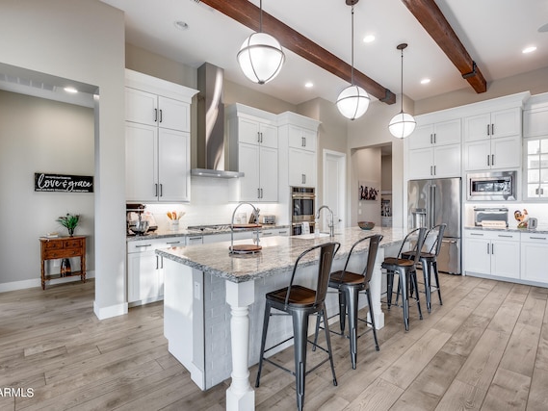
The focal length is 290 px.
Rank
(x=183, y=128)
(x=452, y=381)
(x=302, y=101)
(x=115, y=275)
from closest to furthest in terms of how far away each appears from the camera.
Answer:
1. (x=452, y=381)
2. (x=115, y=275)
3. (x=183, y=128)
4. (x=302, y=101)

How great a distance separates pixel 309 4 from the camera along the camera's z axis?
3281 millimetres

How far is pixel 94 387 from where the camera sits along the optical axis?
6.78 feet

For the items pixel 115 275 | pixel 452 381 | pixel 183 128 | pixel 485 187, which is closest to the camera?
pixel 452 381

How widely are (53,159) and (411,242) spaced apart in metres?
5.80

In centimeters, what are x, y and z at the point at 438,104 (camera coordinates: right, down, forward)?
(337, -207, 592)

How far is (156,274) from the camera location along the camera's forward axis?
376 centimetres

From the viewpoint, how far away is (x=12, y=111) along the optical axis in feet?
14.3

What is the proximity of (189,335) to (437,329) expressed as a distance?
8.16 ft

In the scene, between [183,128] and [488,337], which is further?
[183,128]

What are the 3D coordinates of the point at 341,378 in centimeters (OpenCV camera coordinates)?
(50, 129, 216)

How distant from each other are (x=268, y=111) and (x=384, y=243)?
4013mm

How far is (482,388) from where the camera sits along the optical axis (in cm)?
206

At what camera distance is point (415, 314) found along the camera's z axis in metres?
3.40

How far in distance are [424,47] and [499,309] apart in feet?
12.1

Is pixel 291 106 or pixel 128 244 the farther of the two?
pixel 291 106

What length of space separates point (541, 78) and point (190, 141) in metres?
5.93

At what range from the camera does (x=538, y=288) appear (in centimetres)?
450

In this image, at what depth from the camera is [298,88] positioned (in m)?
5.68

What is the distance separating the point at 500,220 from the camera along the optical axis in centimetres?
508

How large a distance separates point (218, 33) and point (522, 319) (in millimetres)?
5078

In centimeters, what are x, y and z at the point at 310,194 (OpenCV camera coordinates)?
(75, -22, 594)

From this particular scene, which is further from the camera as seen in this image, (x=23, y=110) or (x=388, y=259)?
(x=23, y=110)
